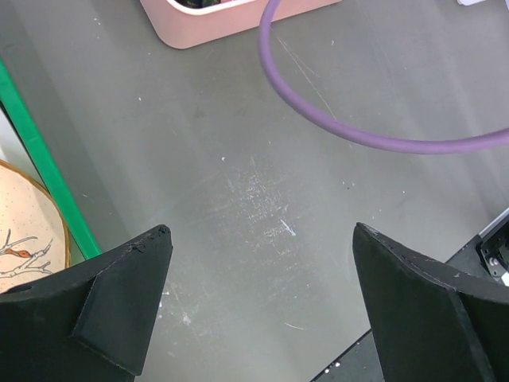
Input: Looking at this frame, how far are the fingertips from the pink box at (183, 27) in metres? Number only.
Output: 0.237
Input: Looking at this frame, how far are the fingertips from the green tray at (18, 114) in metres? Number only.
Output: 0.210
